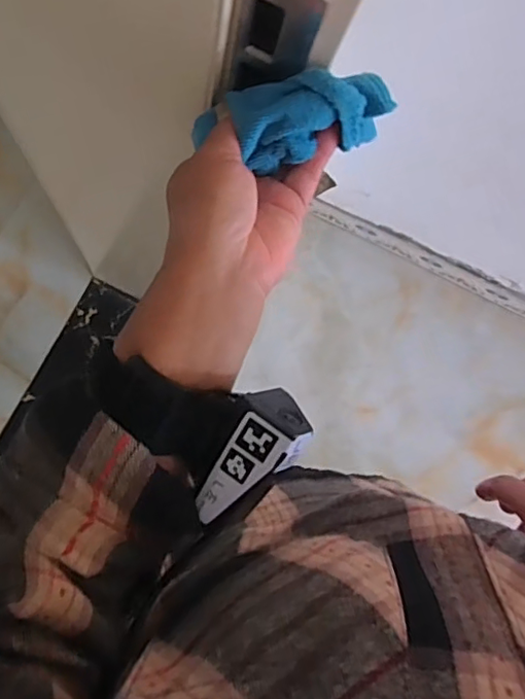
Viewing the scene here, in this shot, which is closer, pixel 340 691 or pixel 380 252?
pixel 340 691

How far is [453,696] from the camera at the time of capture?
0.766 ft

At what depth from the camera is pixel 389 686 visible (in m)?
0.229

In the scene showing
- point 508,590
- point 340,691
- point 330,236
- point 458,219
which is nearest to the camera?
point 340,691

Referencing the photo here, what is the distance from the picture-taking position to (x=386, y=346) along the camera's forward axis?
4.444ft

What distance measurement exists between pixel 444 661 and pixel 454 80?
0.937 meters

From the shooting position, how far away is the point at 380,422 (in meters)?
1.422

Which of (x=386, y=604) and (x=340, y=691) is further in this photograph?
(x=386, y=604)

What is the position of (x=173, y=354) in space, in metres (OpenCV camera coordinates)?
(-0.041, -0.001, 0.268)

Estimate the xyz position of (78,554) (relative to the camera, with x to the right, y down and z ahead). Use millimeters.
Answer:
(-80, 84, 264)

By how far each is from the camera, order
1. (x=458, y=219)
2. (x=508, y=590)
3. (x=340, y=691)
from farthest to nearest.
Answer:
(x=458, y=219) > (x=508, y=590) > (x=340, y=691)

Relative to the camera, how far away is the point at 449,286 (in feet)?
4.754

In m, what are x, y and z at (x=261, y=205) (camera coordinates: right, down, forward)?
(-0.001, -0.080, 0.304)

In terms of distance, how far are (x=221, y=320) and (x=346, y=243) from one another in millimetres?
1176

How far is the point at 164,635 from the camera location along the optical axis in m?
0.265

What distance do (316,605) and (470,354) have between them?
1246mm

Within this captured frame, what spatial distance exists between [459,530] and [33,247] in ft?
3.812

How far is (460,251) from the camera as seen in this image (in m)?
1.271

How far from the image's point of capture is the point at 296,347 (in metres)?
1.321

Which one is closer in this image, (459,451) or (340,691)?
(340,691)

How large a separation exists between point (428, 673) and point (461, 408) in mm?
1218

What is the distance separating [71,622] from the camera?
0.260m

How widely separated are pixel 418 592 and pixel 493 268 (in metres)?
1.131
